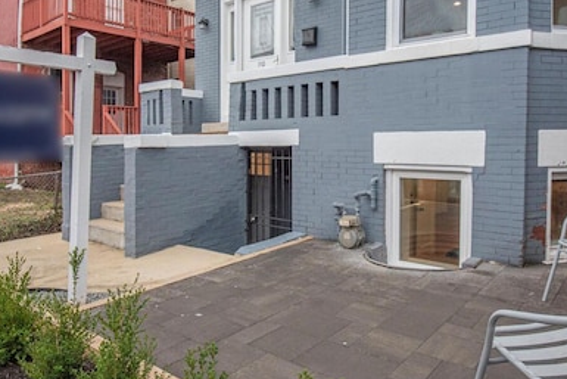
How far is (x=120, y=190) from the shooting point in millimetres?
7385

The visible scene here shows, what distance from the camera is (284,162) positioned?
6349 mm

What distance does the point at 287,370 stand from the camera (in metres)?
2.63

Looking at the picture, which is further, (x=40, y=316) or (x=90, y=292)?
(x=90, y=292)

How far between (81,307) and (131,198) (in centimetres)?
201

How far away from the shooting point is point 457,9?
4.68m

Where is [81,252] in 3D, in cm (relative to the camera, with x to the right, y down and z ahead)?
(-151, 47, 347)

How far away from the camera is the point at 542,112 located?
14.0ft

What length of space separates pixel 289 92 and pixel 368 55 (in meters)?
1.33

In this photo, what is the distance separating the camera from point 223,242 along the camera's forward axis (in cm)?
656

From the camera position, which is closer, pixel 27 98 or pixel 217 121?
pixel 27 98

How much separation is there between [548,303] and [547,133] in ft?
5.55

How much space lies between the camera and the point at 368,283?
4057 mm

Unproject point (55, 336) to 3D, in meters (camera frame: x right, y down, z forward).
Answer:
(-1.21, 0.78, 2.49)

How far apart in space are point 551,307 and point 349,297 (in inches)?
58.2

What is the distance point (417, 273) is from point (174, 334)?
7.56 feet

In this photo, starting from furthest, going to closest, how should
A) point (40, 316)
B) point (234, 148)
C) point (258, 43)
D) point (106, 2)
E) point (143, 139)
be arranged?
point (106, 2) > point (258, 43) > point (234, 148) > point (143, 139) > point (40, 316)

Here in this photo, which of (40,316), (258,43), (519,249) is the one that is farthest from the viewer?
(258,43)

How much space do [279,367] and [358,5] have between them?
425 cm

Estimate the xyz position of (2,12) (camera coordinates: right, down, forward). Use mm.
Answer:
(-8629, -5438, 13896)

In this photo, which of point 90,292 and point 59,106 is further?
point 90,292

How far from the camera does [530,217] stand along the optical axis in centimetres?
432

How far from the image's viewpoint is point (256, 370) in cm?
264
